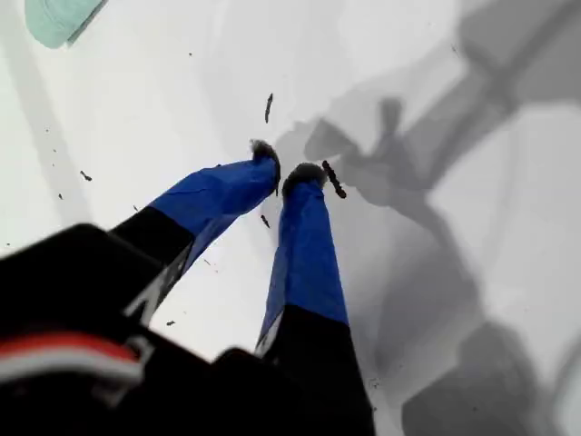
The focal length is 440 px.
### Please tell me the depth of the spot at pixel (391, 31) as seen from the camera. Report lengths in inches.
approx. 6.6 inches

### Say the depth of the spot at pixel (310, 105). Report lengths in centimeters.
approx. 19.5 centimeters

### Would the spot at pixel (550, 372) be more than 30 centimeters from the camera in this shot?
no

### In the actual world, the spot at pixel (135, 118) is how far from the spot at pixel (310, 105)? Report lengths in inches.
approx. 4.7 inches

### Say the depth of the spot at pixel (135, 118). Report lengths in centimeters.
approx. 26.0 centimeters

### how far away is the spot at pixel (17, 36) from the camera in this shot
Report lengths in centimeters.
approx. 31.0 centimeters

